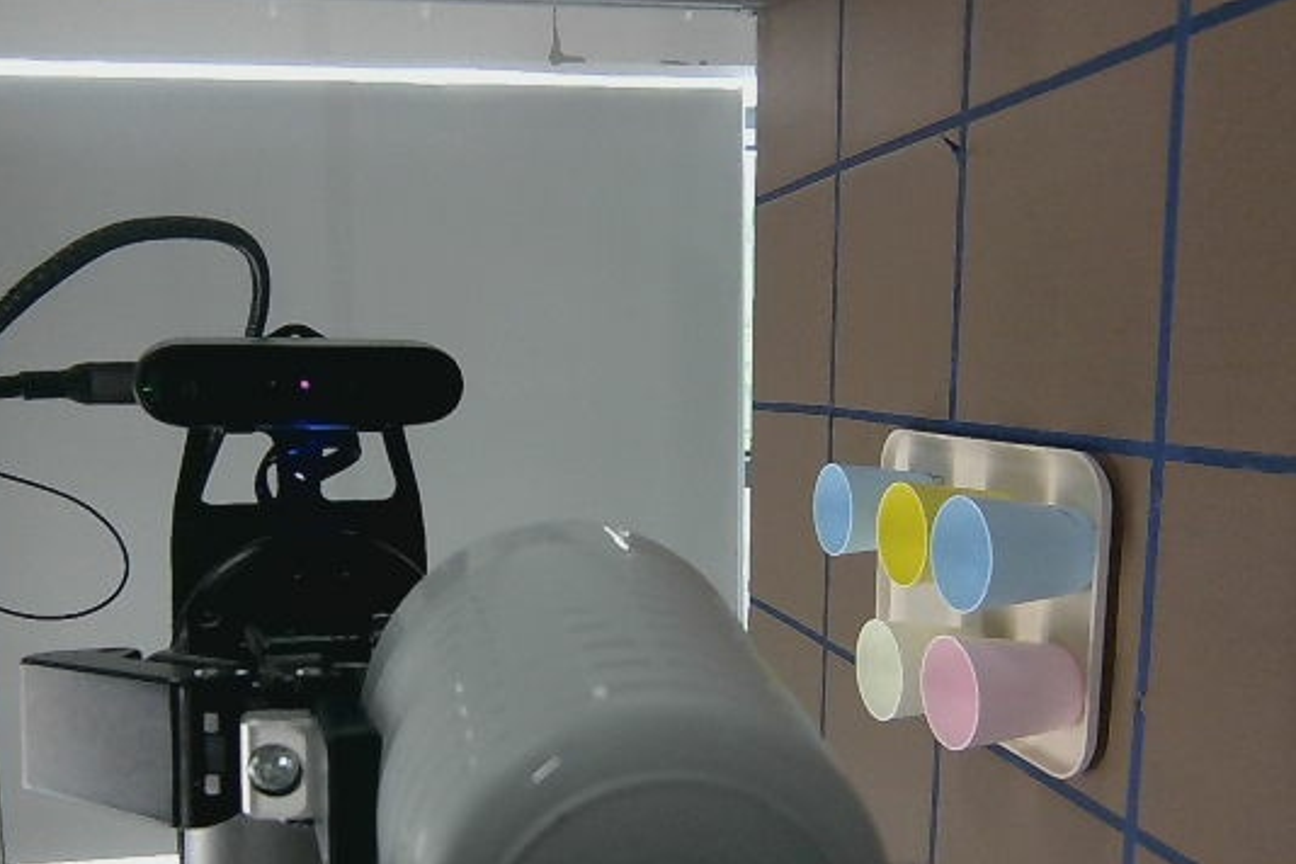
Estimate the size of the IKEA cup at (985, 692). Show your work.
True span ≈ 10.1 cm
Opposite edges: (923, 692), (1083, 692)
Apparent span = 1083 - 923 = 160 px
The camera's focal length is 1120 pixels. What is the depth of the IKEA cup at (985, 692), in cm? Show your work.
Depth = focal length * true span / apparent span = 1120 * 10.1 / 160 = 70.7 cm
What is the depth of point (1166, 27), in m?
0.642
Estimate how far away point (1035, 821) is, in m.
0.799
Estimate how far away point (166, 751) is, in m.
0.196
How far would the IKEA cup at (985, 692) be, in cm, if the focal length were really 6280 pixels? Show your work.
Depth = focal length * true span / apparent span = 6280 * 10.1 / 160 = 396.4 cm
